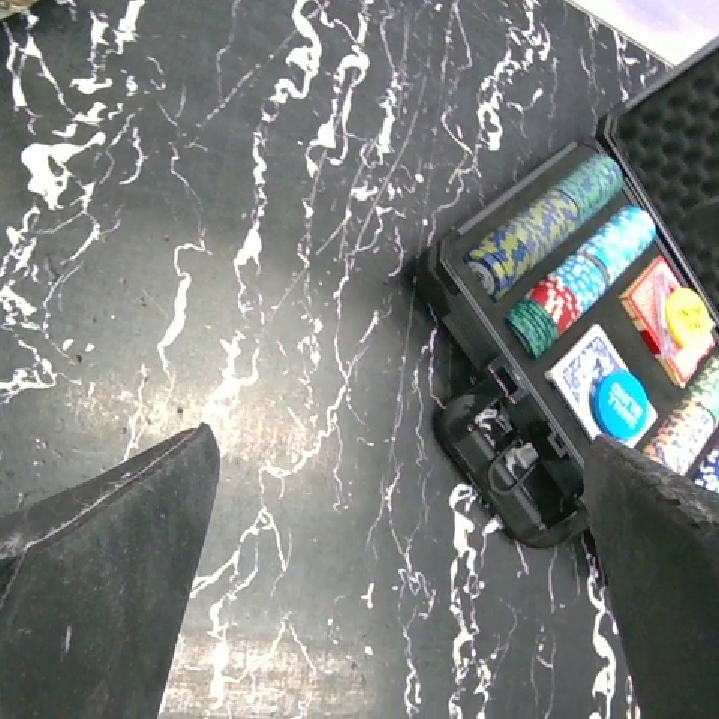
> Sideways distance, fingertips to the blue-backed deck? A rough figure will do.
Right: 13 cm
> From the wrist camera, does the round yellow chip near (686,315) show up left or right of the gripper?
Right
> For the round blue chip near (619,405), what's the left/right correction for the gripper? A rough figure will do.
Right: 16 cm
